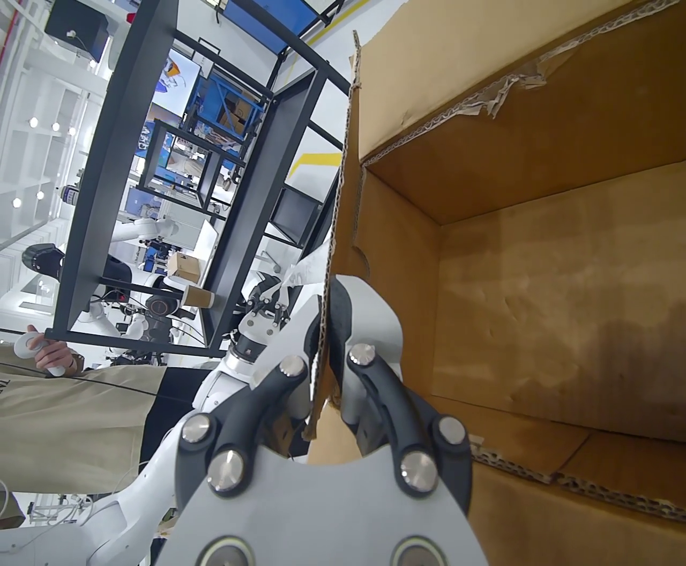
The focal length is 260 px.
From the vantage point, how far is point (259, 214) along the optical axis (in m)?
0.642

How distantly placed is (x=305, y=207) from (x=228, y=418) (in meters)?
1.666

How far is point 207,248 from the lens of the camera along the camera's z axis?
169.2 cm

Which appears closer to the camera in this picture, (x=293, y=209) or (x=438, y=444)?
(x=438, y=444)

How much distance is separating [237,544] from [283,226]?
1804 mm

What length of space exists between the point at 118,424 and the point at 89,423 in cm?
6.5

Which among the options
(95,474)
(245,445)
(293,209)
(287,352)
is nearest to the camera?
(245,445)

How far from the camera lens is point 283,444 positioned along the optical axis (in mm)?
79

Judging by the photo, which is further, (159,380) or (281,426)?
(159,380)

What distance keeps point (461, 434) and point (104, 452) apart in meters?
0.899

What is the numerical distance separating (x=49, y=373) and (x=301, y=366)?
973 millimetres

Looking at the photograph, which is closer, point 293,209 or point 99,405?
point 99,405

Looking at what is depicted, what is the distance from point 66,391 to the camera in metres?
0.621

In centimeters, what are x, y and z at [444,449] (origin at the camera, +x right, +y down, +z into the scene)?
(2.7, 4.1, 6.3)

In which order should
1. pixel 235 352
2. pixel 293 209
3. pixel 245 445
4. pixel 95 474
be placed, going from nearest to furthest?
pixel 245 445
pixel 235 352
pixel 95 474
pixel 293 209

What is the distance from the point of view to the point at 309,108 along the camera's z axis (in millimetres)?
603

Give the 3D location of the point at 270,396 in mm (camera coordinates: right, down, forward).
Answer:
(-18, 32, 74)

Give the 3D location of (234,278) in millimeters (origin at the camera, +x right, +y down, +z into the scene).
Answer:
(-266, -11, 683)

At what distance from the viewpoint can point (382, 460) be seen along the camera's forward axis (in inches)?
2.36

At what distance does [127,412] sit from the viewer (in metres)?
0.665

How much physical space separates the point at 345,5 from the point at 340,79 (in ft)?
9.345

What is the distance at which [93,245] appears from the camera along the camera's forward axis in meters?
0.572

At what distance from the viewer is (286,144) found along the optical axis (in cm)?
64.8
